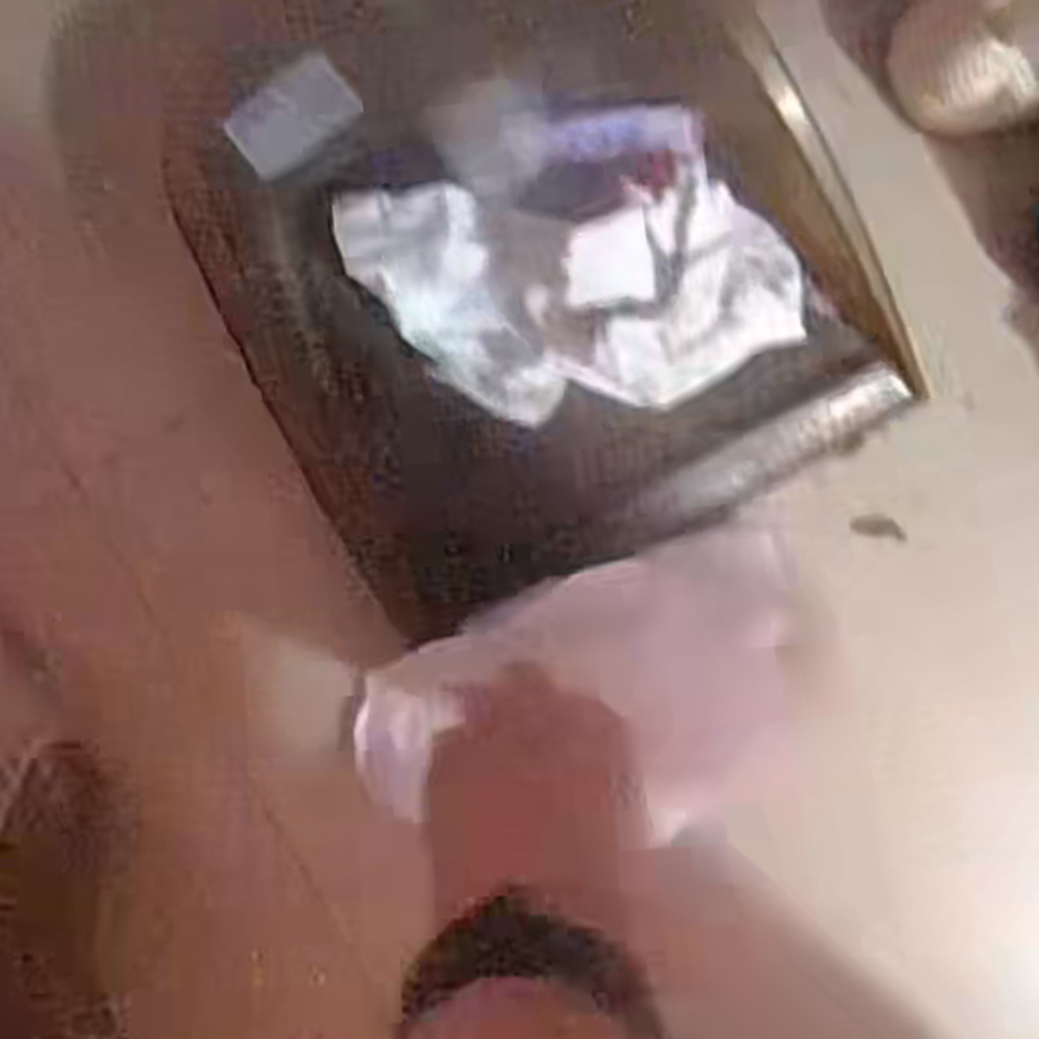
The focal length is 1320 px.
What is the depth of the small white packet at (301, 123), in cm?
50.6
